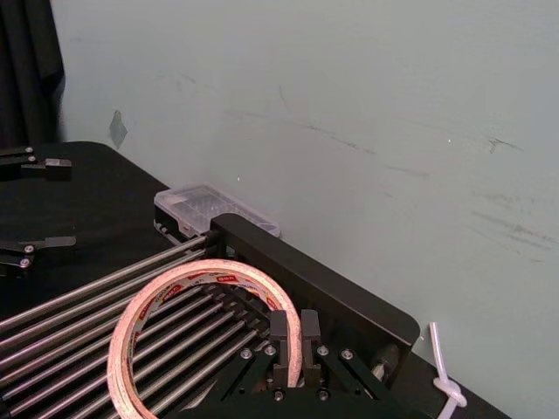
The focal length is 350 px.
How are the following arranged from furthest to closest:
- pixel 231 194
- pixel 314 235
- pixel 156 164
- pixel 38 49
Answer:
pixel 38 49 > pixel 156 164 > pixel 231 194 > pixel 314 235

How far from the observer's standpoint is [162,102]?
0.55 m

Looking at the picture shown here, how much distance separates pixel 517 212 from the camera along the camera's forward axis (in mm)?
269

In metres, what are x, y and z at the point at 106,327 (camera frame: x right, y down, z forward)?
(-0.145, 0.094, 0.283)

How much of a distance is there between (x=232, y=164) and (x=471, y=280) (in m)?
0.32

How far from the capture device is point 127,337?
0.549 ft

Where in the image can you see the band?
(194, 327)

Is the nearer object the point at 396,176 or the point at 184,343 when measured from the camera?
the point at 184,343

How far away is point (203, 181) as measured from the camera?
1.742ft

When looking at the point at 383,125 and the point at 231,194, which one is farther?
the point at 231,194

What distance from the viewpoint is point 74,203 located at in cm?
49.5

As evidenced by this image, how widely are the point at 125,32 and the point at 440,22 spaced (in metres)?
0.51

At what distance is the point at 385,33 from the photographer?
30.0cm

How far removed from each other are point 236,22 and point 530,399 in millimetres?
490

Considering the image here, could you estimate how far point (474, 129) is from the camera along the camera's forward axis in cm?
27.3

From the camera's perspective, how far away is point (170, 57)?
50.9cm

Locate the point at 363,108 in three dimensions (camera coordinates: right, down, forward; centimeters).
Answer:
(7.9, -10.2, 33.2)

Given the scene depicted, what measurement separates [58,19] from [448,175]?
2.739 ft
